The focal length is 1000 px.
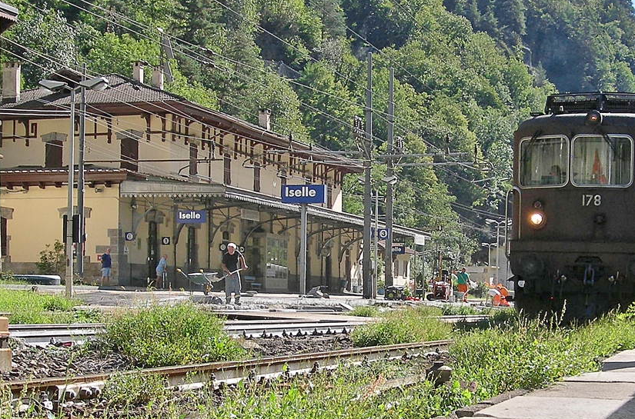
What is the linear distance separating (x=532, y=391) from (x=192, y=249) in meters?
34.6

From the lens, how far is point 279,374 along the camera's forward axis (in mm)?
9281

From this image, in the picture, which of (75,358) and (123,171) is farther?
(123,171)

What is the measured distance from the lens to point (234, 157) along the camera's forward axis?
50.0 m

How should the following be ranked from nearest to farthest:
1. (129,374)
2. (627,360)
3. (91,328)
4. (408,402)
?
(408,402)
(129,374)
(627,360)
(91,328)

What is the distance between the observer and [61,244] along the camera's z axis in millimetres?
39392

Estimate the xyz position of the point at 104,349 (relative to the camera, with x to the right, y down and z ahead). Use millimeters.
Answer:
(-2484, 1632, 11838)

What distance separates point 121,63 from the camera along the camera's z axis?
6776cm

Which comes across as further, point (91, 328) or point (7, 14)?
point (7, 14)

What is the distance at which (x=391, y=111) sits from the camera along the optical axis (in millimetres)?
42514

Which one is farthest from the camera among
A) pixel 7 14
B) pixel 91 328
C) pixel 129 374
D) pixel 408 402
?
pixel 7 14

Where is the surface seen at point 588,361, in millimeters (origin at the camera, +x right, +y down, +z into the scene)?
(2681, 1510, 9790)

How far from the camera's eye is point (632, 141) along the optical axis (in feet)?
48.7

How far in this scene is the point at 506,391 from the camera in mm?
8368

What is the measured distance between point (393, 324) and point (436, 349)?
1.39 m

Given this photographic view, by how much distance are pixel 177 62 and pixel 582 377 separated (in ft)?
238

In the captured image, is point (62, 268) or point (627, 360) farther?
point (62, 268)

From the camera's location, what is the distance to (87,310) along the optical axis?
19592mm

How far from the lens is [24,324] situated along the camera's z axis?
15.7 metres

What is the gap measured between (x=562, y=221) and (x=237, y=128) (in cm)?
3481

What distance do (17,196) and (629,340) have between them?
32852 millimetres

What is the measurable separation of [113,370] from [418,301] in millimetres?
28715

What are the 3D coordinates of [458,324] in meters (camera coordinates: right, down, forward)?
(2.40, 1.95, 16.94)
